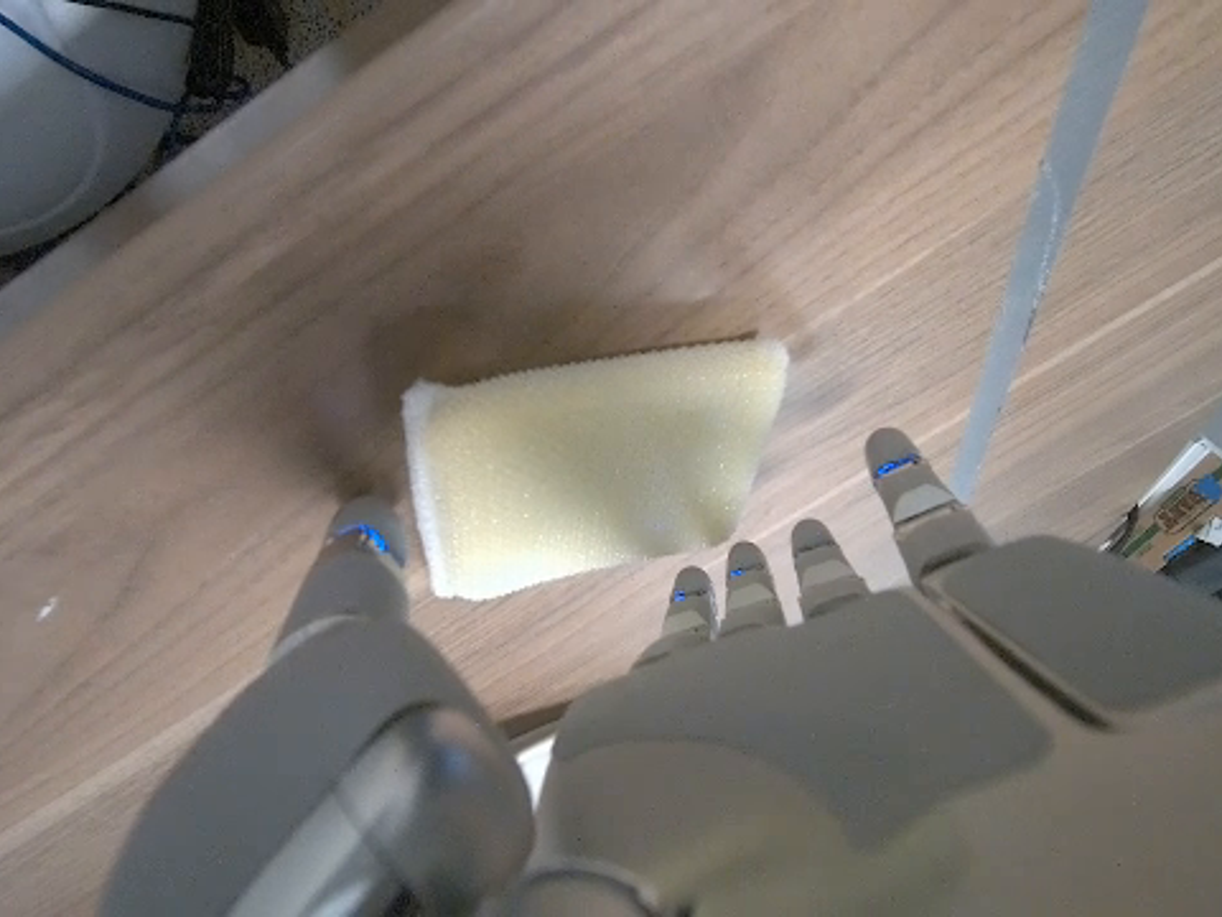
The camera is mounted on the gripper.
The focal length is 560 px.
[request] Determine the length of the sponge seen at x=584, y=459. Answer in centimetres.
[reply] 10.6 centimetres
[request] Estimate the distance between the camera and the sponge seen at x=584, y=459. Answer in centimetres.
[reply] 15.7 centimetres
